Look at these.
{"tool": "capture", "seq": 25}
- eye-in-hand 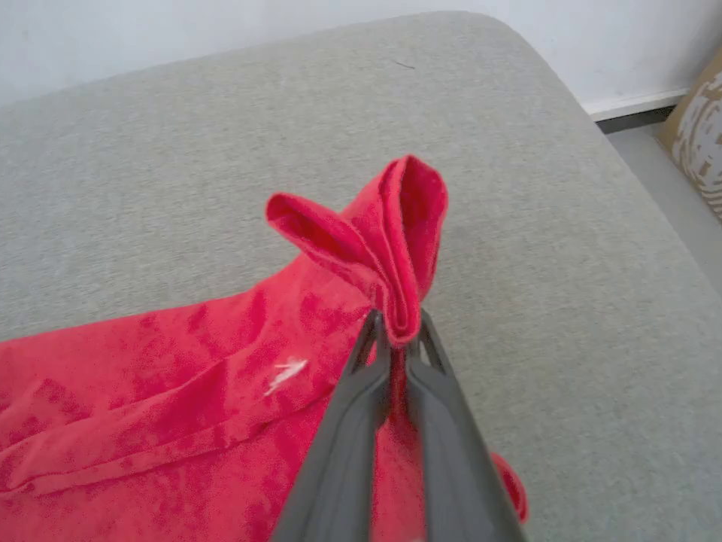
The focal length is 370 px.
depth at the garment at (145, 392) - 0.17 m
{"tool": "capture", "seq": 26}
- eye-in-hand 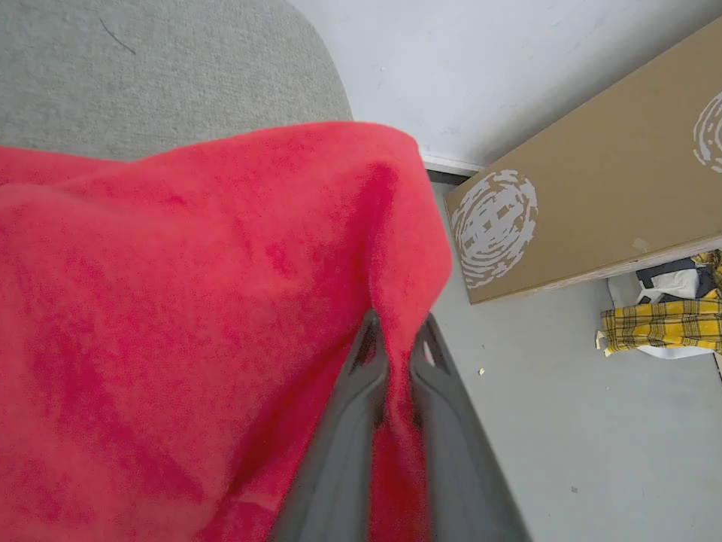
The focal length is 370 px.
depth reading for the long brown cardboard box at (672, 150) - 0.39 m
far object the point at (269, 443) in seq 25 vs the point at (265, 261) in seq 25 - the point at (265, 261) in seq 25
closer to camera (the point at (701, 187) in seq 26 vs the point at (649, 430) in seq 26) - the point at (701, 187) in seq 26
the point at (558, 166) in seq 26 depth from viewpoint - 0.52 m
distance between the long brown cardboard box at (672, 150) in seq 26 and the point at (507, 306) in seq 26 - 0.42 m
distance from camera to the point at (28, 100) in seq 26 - 0.15 m
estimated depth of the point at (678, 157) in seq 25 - 0.60 m
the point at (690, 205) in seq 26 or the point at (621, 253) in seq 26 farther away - the point at (621, 253) in seq 26
